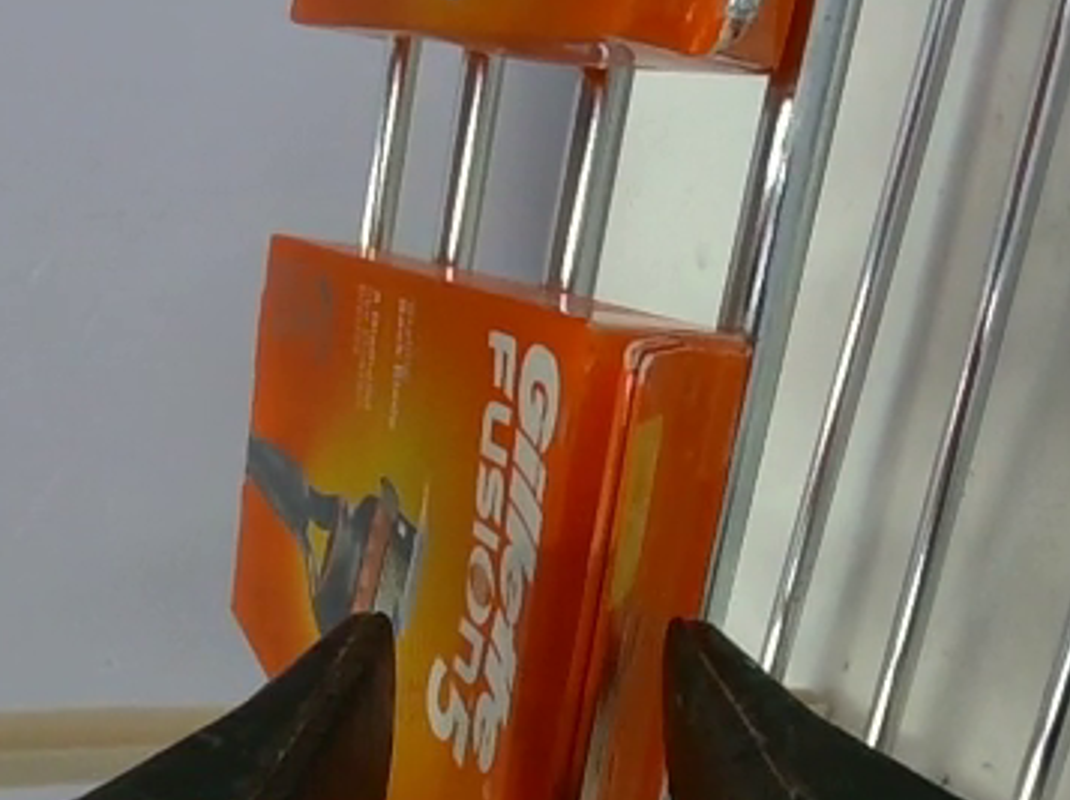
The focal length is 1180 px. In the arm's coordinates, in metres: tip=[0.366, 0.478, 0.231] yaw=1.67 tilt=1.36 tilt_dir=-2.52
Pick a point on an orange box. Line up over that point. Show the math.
Orange box: at (460, 432)
Spot straight below the gripper: (531, 630)
Gap right in the picture: about -0.023 m
Gap up in the picture: about 0.028 m
Picture right, in the arm's axes = (cos(yaw), sin(yaw)) = (cos(1.67), sin(1.67)) = (-0.099, 0.995)
Picture up, in the arm's axes = (-sin(yaw), cos(yaw)) = (-0.995, -0.099)
Move = gap right * picture right + gap up * picture up = -0.023 * (-0.099, 0.995) + 0.028 * (-0.995, -0.099) = (-0.026, -0.026) m
Target = tip + move = (0.366, 0.478) + (-0.026, -0.026) = (0.340, 0.452) m
Distance to move = sqrt((-0.026)^2 + (-0.026)^2) = 0.037 m
Already lined up (within 0.02 m)? 0.037 >= 0.02, so no
